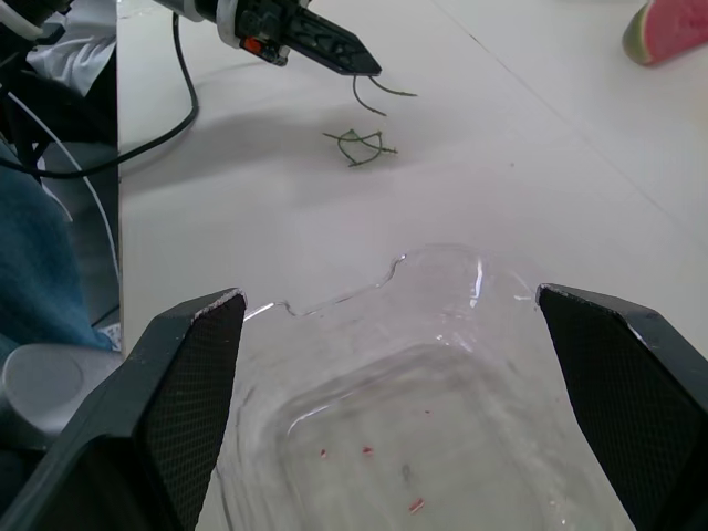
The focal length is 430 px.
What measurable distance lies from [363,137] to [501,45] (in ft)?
0.766

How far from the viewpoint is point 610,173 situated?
353mm

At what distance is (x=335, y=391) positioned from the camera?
238 millimetres

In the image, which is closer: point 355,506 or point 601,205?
point 355,506

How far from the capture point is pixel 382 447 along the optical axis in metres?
0.221

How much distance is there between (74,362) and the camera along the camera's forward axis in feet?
1.318

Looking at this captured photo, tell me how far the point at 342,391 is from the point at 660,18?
19.59 inches

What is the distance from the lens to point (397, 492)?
0.208 metres

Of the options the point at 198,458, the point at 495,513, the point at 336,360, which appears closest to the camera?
the point at 198,458

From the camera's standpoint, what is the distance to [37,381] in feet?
1.223

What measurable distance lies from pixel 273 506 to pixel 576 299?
0.179 metres

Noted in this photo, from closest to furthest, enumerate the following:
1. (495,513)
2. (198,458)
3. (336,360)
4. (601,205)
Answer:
(198,458)
(495,513)
(336,360)
(601,205)

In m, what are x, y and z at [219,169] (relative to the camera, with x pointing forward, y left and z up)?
(0.351, 0.110, 0.078)

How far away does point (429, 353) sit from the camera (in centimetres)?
25.1

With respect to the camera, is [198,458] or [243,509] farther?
[243,509]

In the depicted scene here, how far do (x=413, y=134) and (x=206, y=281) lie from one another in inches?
8.51

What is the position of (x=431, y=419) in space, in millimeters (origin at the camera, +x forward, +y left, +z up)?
(229, -40, -81)

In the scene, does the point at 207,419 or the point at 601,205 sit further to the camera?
the point at 601,205

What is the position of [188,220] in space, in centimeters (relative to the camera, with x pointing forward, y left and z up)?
(31.9, 12.2, 3.4)

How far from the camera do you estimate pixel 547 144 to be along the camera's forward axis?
1.232 feet

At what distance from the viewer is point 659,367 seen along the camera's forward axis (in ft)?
0.208

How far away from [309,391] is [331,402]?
1.4 centimetres

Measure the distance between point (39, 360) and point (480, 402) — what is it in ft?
1.252
